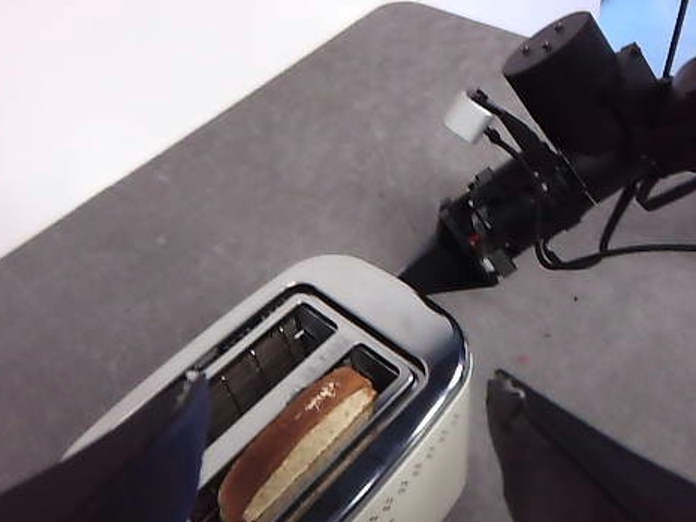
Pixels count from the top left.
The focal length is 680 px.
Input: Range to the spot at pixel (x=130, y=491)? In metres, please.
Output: The camera is 0.081 m from the spot at pixel (x=130, y=491).
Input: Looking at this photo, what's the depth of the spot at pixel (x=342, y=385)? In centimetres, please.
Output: Around 36.5 cm.
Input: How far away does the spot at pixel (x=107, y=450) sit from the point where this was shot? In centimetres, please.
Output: Estimated at 8.4 cm.
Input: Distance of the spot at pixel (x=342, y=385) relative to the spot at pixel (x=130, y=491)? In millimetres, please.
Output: About 287 mm apart.
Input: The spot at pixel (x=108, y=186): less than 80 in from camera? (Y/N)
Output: Y
